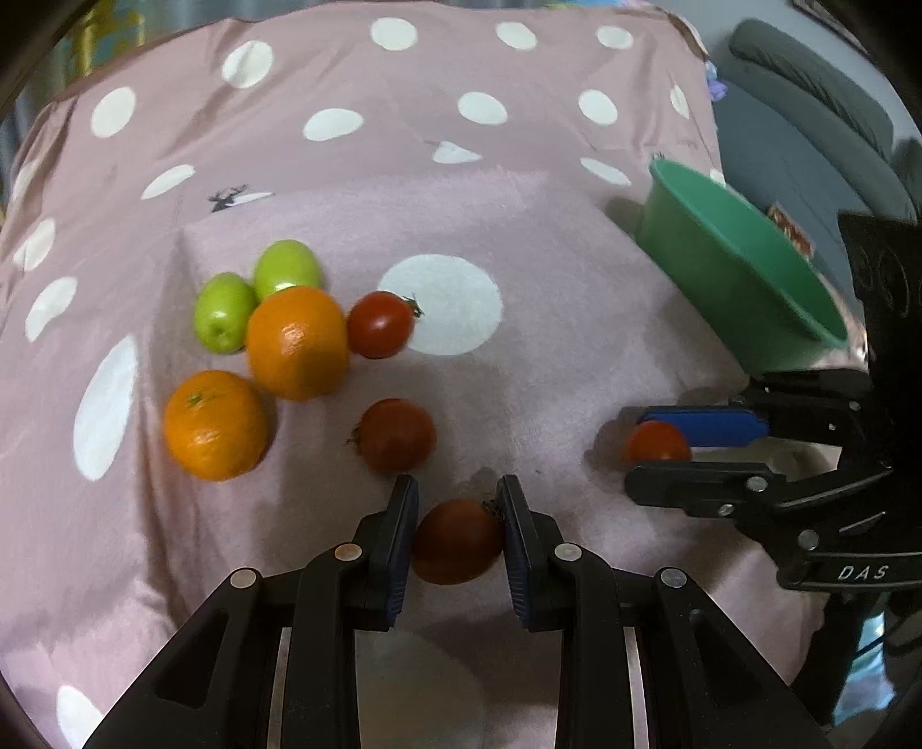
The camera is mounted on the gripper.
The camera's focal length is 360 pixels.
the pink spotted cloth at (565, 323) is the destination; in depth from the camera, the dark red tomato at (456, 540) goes farther
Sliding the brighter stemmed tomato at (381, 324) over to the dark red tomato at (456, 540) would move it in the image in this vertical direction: down.
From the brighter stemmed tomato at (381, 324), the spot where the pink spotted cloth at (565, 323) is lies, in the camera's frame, 9.0 cm to the right, 0.8 cm up and 3.2 cm forward.
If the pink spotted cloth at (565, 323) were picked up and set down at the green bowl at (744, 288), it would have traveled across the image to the right.
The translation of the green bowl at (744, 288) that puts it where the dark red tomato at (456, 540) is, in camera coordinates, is 15.3 cm to the left, 9.8 cm down and 4.0 cm back.
